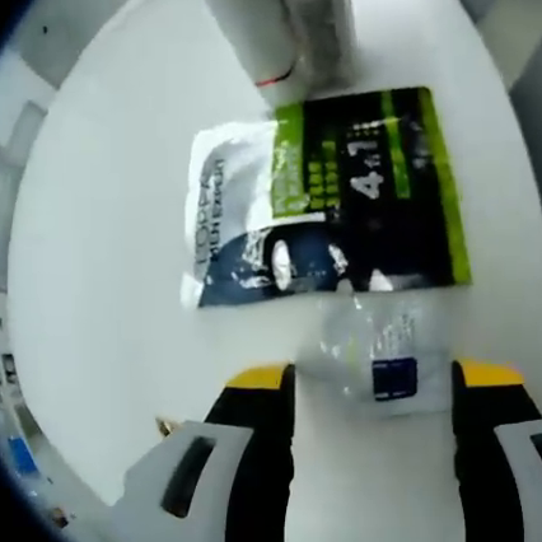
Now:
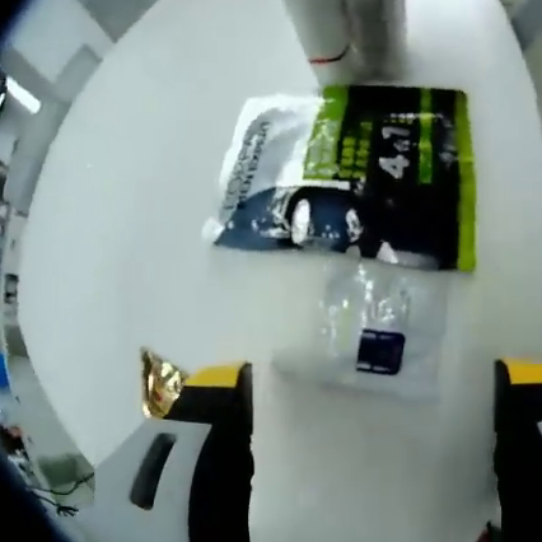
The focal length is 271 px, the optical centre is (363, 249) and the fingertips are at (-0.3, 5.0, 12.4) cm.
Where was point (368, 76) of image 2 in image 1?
[321, 88]
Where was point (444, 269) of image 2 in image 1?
[441, 285]
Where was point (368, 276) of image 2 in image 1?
[365, 308]
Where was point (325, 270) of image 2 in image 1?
[319, 308]
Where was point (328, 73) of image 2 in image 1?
[278, 92]
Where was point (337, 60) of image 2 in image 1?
[286, 77]
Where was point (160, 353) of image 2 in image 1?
[175, 419]
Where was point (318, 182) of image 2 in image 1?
[291, 219]
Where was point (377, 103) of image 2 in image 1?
[336, 117]
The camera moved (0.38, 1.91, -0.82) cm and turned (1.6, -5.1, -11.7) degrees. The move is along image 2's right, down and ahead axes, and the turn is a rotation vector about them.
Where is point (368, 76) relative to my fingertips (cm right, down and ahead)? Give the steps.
Match in image 1: (321, 88)
Lens distortion: too large to triangulate
Depth ≈ 15.4 cm
Right of the camera ≈ 0.3 cm
Down from the camera ≈ -11.5 cm
Offset = (right, down, depth) - fingertips = (0.3, -11.5, 15.4) - (-0.3, 5.0, 12.4) = (0.6, -16.5, 3.0) cm
Between the fingers? no
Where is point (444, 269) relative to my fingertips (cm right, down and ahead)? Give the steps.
Match in image 1: (441, 285)
Lens distortion: small
Corrected for the turn = (441, 285) rotated by (-1.6, 5.1, 11.7) degrees = (458, 312)
Parallax in y = 312 - 269 = 43 px
Pixels from centre = 312 - 249 = 63 px
Depth = (focal length × move down - pixels from centre × move ahead) / parallax = (271 × 1.91 - 63 × (-0.82)) / 43 = (517.61 - (-51.66)) / 43 = 569.27 / 43 = 13.2 cm
Right of the camera = (x - centre x) × depth / focal length = (444 - 363) × 13.2 / 271 = 3.9 cm
Down from the camera = (y - centre y) × depth / focal length = (269 - 249) × 13.2 / 271 = 1.0 cm
Offset = (right, down, depth) - fingertips = (3.9, 1.0, 13.2) - (-0.3, 5.0, 12.4) = (4.2, -4.0, 0.8) cm
Between the fingers? no
